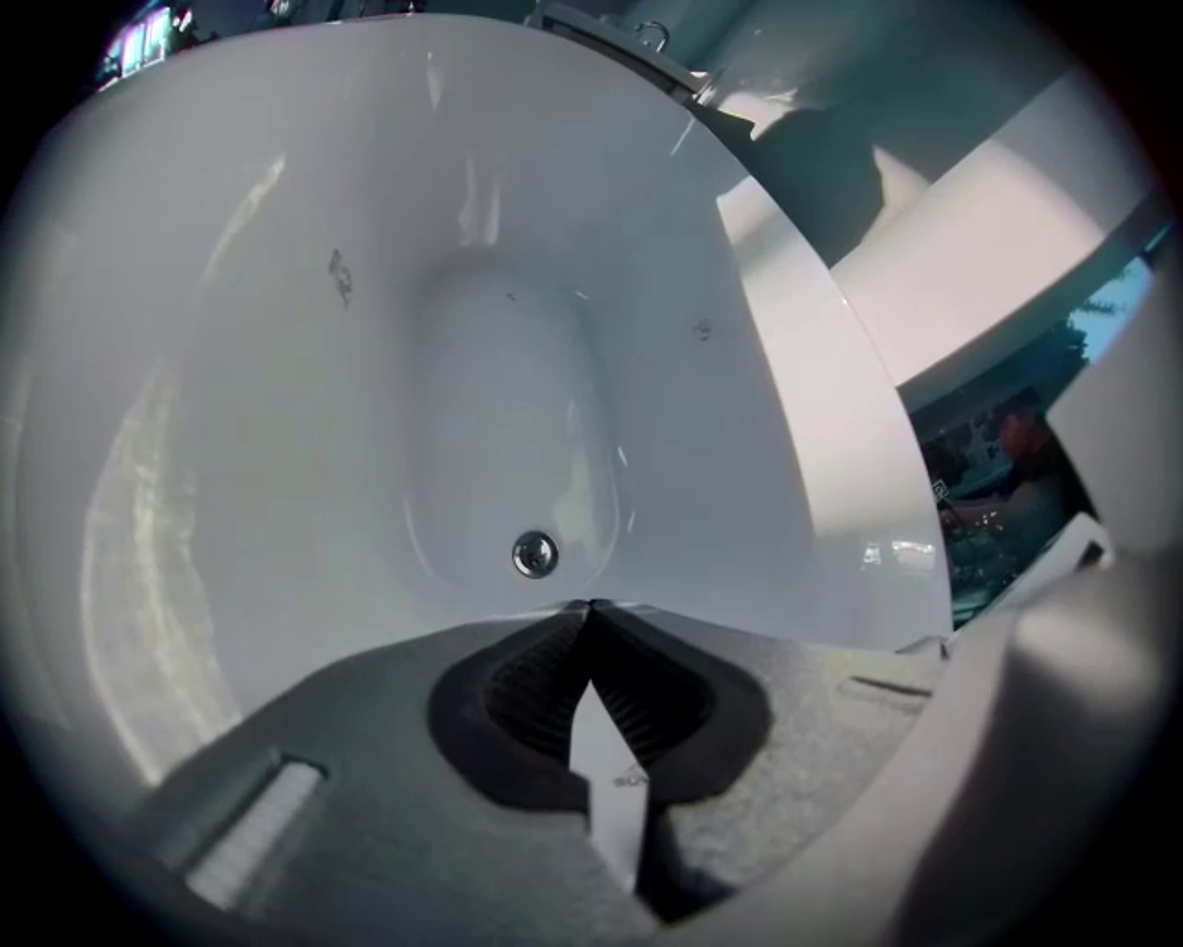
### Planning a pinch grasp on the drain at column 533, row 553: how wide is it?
about 0.070 m

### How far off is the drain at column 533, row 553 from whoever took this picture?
about 0.390 m

